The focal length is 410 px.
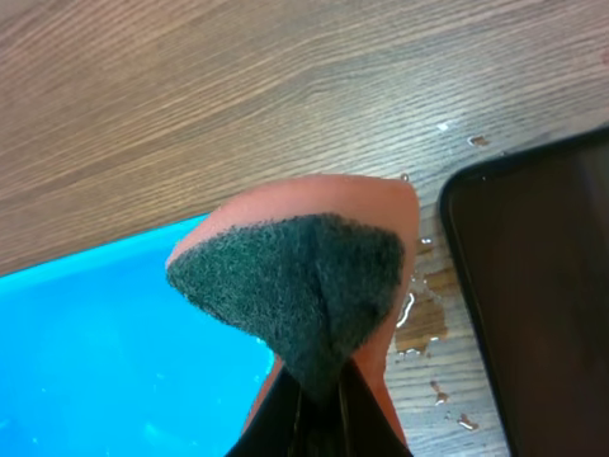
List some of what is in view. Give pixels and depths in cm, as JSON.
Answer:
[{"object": "folded sponge", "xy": [298, 272], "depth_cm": 8.3}]

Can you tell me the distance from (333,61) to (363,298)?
0.27 metres

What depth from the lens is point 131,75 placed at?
1.199 ft

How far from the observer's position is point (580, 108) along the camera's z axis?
10.65 inches

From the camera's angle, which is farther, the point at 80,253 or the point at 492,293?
the point at 80,253

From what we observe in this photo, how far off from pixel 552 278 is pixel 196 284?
26.9 centimetres

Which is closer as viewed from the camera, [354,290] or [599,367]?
[354,290]

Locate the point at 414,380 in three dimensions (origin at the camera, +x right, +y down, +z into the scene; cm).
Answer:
(8.2, 11.4, 30.6)

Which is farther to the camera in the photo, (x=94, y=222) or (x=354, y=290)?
(x=94, y=222)

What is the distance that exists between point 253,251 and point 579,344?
281 millimetres

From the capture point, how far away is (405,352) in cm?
30.7

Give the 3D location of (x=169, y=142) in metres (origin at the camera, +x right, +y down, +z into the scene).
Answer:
(-0.116, -0.074, 0.357)

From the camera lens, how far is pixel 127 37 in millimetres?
366

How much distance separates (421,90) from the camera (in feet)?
0.98

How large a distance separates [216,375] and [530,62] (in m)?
0.34

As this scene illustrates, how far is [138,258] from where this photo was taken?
36.6 centimetres

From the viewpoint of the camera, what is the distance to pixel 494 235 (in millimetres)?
285

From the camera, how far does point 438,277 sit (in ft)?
0.98
